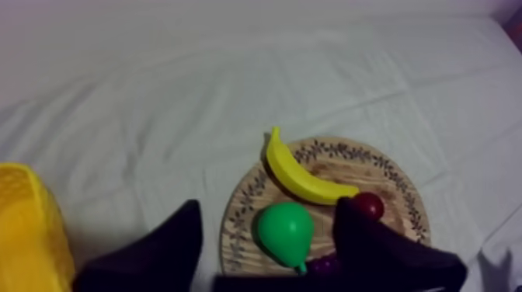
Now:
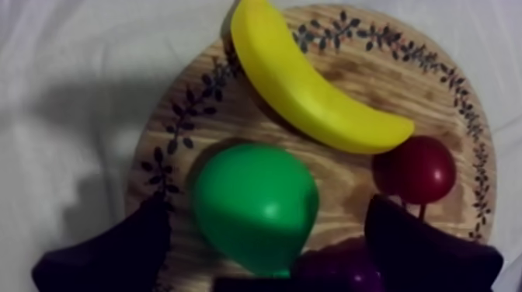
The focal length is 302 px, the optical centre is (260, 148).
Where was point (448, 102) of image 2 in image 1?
[380, 175]
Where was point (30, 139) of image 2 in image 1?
[162, 209]
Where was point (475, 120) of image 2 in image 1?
[400, 181]
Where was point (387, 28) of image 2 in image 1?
[339, 144]
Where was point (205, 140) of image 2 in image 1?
[258, 207]
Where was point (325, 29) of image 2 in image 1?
[307, 151]
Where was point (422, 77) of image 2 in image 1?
[362, 165]
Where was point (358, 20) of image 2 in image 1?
[323, 143]
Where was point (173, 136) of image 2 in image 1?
[243, 205]
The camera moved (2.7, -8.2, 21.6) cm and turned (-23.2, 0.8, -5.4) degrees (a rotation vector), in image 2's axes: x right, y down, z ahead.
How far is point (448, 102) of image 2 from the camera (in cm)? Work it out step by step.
Match in image 1: (380, 175)
Lens distortion: too large to triangulate
Depth by eye ≈ 21.9 cm
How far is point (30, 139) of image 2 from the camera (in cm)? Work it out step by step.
Match in image 1: (162, 209)
Lens distortion: too large to triangulate
Depth by eye ≈ 16.9 cm
